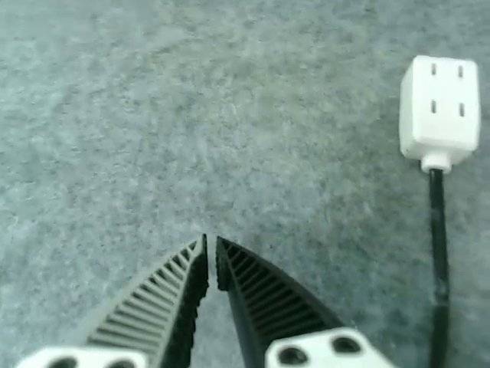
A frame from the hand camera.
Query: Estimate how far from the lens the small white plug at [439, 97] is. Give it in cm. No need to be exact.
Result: 16 centimetres.
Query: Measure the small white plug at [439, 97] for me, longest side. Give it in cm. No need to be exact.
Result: I'd say 5 centimetres.
